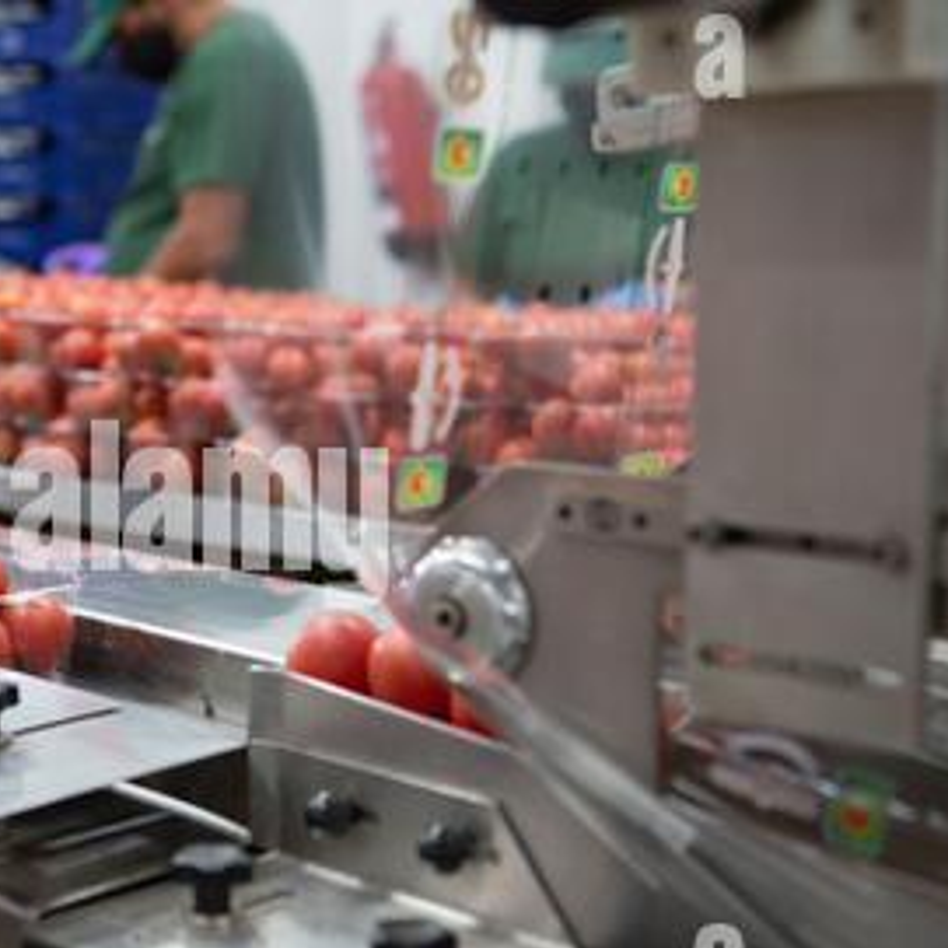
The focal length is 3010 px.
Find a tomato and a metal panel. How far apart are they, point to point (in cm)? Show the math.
Tomato: at (334, 648), depth ≈ 180.7 cm
Metal panel: at (820, 407), depth ≈ 148.9 cm
Gap across the image ≈ 26.0 cm
Depth gap = 180.7 - 148.9 = 31.8 cm
Total distance = sqrt(gap across the image^2 + depth gap^2) = sqrt(26.0^2 + 31.8^2) = 41.1 cm
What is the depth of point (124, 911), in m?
1.688
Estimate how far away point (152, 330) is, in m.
3.072
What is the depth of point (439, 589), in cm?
165.5
